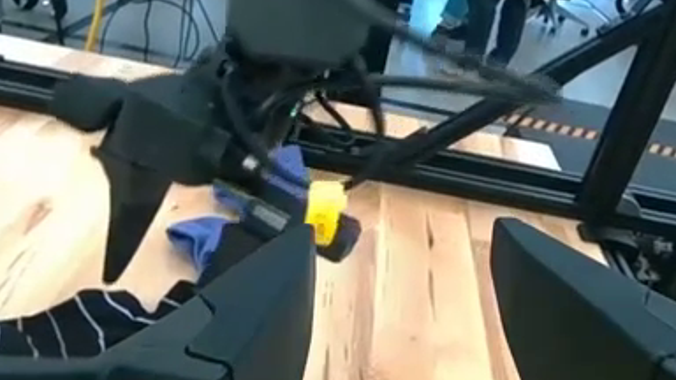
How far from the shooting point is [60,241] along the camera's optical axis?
45.8cm

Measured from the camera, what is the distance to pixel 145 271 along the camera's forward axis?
1.461 feet

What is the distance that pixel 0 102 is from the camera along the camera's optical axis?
2.013ft

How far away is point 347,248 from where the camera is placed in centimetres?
29.2

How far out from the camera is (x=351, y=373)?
403 mm

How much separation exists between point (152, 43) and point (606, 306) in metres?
2.766

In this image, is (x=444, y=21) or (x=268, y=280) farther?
(x=444, y=21)

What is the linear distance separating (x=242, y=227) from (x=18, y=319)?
17.2cm

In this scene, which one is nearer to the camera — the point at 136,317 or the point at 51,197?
the point at 136,317

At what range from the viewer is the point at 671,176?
231.3 centimetres

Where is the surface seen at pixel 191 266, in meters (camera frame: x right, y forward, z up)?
(-0.116, 0.460, -0.060)

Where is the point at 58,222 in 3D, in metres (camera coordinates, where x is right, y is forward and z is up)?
(-0.229, 0.478, -0.026)

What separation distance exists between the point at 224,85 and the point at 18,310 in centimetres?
24.0

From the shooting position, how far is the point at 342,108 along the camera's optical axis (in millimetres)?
745

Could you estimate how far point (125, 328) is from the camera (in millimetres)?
375

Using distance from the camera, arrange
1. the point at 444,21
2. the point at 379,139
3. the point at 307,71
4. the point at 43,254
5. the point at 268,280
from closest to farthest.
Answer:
the point at 268,280 < the point at 307,71 < the point at 43,254 < the point at 379,139 < the point at 444,21

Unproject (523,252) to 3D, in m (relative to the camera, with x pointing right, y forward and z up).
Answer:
(0.029, 0.089, -0.010)

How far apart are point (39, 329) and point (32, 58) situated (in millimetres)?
465

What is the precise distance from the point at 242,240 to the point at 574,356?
242mm

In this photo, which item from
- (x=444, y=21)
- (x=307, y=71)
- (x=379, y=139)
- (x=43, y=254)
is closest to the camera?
(x=307, y=71)

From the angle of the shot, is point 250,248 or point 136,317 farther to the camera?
point 136,317

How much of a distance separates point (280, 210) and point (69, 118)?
0.424ft

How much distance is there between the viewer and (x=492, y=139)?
759 millimetres
